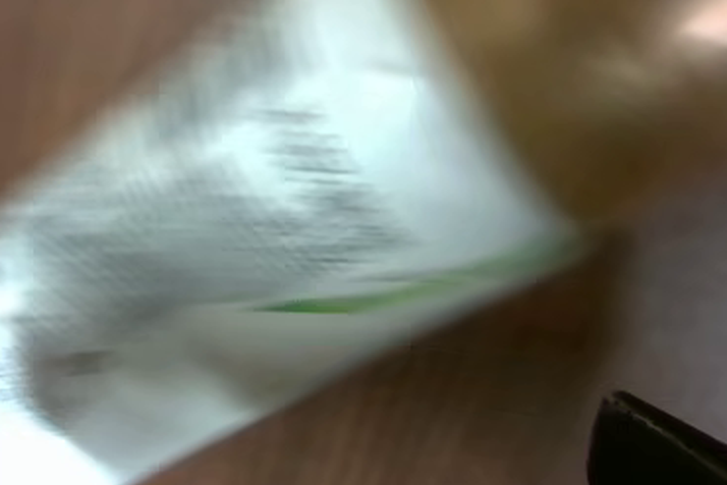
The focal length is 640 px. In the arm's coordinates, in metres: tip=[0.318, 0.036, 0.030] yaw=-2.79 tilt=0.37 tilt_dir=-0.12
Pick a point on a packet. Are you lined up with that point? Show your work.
Packet: at (226, 236)
Spot straight below the gripper: (344, 313)
Error right in the image ≈ -0.027 m
Error up in the image ≈ 0.014 m
Image right, in the arm's axes = (cos(yaw), sin(yaw)) = (cos(-2.79), sin(-2.79)) = (-0.939, -0.344)
Image up, in the arm's axes = (-sin(yaw), cos(yaw)) = (0.344, -0.939)
Move = error right · image right + error up · image up = -0.027 · (-0.939, -0.344) + 0.014 · (0.344, -0.939) = (0.030, -0.004) m
Goal = tip + move = (0.318, 0.036) + (0.030, -0.004) = (0.348, 0.032) m
Distance to move = √(0.030² + (-0.004)²) = 0.030 m
Lined up (within 0.02 m)? 0.030 ≥ 0.02, so no
